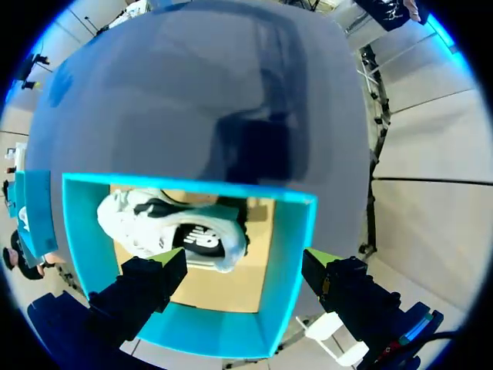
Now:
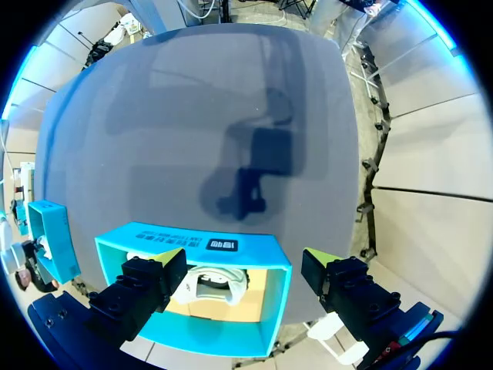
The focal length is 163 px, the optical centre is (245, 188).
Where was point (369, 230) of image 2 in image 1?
[368, 224]
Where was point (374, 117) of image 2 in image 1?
[374, 112]
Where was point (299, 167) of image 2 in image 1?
[306, 114]
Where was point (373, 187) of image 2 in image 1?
[373, 179]
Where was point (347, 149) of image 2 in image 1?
[354, 108]
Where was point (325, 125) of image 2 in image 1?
[330, 82]
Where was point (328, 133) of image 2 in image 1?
[334, 89]
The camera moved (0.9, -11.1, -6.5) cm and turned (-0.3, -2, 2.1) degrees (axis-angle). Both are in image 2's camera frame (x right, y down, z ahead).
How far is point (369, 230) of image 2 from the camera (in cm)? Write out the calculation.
Same point in image 1: (368, 224)
Lens distortion: too large to triangulate
Estimated depth ≈ 118.1 cm
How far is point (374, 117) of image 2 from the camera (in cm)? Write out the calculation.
Same point in image 1: (374, 112)
Lens distortion: too large to triangulate
Estimated depth ≈ 113.0 cm
